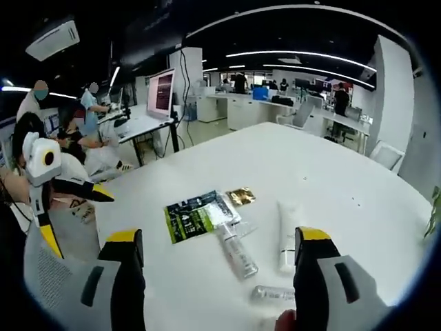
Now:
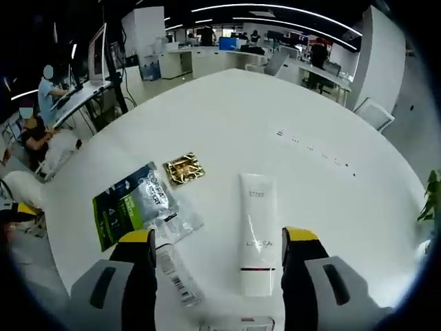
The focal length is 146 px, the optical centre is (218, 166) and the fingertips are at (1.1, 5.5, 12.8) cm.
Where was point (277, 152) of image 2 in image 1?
[304, 189]
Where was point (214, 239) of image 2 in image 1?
[264, 237]
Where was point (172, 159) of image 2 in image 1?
[232, 190]
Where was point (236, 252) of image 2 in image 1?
[277, 247]
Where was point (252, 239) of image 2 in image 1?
[290, 233]
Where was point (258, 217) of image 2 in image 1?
[291, 223]
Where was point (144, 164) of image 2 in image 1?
[211, 190]
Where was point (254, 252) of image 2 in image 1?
[290, 241]
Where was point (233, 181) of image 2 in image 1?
[274, 204]
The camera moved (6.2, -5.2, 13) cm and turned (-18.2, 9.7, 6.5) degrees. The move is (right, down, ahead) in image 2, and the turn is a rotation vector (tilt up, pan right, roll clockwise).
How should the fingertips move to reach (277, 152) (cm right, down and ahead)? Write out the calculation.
Match in image 1: (304, 189)
Lens distortion: too large to triangulate
Depth by eye ≈ 29.0 cm
Right of the camera ≈ 12.5 cm
Down from the camera ≈ -3.0 cm
From the fingertips = (right, down, depth) − fingertips = (12.5, -3.0, 29.0) − (1.1, 5.5, 12.8) = (11.4, -8.5, 16.2) cm
Is that point where the fingertips would close? no
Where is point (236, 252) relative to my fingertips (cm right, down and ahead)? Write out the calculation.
Match in image 1: (277, 247)
Lens distortion: large, but it mostly cancels out here
With the camera's turn undone = (277, 247) rotated by (18.2, -9.7, -6.5) degrees = (250, 187)
Disparity in y = 187 − 252 = -65 px
Pixels from centre = 187 − 166 = 21 px
Depth = (focal length × move down − pixels from centre × move ahead) ÷ disparity = (146 × (-5.2) − 21 × 13) ÷ (-65) = (-759.2 − 273) ÷ (-65) = -1032.2 ÷ (-65) = 15.9 cm
Right of the camera ≈ 2.2 cm
Down from the camera ≈ 10.9 cm
From the fingertips = (right, down, depth) − fingertips = (2.2, 10.9, 15.9) − (1.1, 5.5, 12.8) = (1.1, 5.4, 3.1) cm
Is that point where the fingertips would close? no
